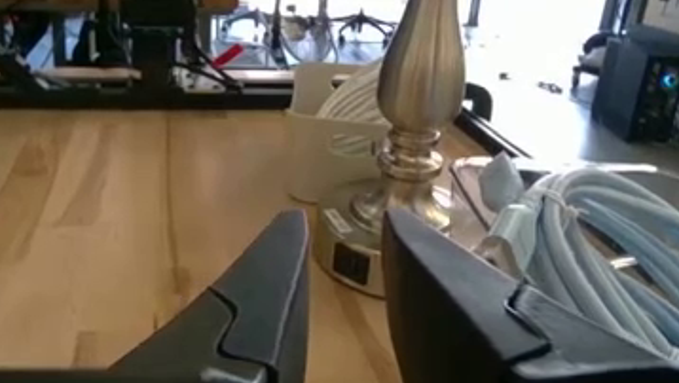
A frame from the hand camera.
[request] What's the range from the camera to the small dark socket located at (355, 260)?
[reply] Roughly 42.4 cm.
